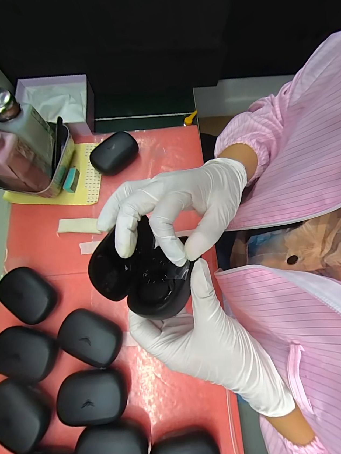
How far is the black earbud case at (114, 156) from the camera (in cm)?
35.9
